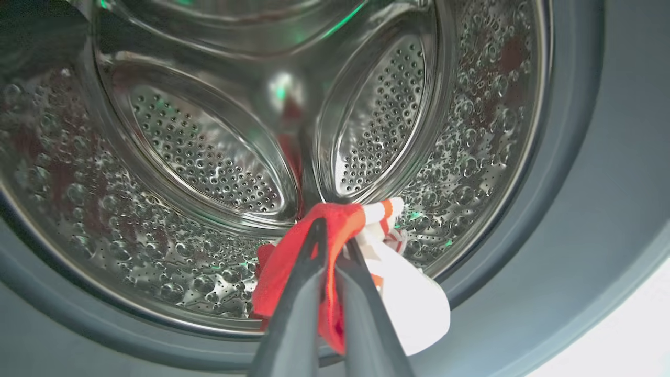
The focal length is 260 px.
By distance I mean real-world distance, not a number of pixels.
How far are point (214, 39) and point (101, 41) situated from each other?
0.119 metres

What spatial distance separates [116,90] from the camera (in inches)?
11.86

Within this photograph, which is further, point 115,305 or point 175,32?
point 175,32

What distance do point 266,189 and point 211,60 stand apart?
0.650 ft

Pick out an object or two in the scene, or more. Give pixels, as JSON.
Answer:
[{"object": "steel drum", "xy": [209, 157]}, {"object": "grey seal", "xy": [576, 209]}]

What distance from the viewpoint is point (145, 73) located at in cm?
31.0

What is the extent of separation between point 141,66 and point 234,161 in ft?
0.537

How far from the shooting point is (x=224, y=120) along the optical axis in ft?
1.213

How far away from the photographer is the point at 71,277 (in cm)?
14.4

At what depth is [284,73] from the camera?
1.135ft

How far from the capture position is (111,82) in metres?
0.294

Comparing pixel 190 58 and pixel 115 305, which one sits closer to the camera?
pixel 115 305

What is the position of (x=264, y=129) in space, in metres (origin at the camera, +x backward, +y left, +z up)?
(-0.385, 0.107, 0.082)

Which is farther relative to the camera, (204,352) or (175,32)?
(175,32)

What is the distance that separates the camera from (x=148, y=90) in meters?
0.319

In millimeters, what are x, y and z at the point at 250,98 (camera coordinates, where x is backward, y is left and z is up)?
(-362, 121, 122)

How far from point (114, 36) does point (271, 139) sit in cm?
21.6

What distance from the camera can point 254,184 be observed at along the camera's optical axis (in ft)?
1.340
